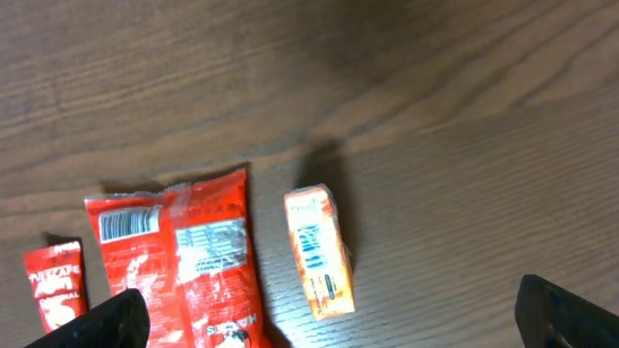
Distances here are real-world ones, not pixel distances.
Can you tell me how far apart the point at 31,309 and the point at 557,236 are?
0.383m

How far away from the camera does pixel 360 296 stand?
10.12 inches

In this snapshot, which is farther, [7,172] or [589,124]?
[7,172]

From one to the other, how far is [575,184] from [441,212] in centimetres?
9.5

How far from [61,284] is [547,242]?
34.3 cm

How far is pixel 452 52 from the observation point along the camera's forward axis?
255mm

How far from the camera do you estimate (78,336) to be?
7.2cm

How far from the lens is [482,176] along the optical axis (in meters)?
0.252

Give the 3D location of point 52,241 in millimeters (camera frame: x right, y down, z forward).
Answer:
(-188, 49, 273)

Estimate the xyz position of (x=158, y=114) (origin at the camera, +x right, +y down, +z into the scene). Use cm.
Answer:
(-10.8, -4.3, 26.8)

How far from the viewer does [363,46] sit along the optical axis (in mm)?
259

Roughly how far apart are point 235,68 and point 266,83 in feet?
0.080

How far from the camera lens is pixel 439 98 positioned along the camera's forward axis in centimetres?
25.5

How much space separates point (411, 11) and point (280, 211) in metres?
0.169

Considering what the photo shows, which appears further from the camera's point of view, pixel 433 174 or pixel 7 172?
pixel 7 172

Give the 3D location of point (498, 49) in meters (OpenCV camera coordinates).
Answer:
(0.133, -0.088, 0.253)

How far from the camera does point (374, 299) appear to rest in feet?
0.841

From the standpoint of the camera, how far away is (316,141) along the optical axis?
260 mm

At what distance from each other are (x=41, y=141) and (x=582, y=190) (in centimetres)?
38.9

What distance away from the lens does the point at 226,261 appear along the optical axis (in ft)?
0.779

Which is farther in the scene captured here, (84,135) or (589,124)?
(84,135)
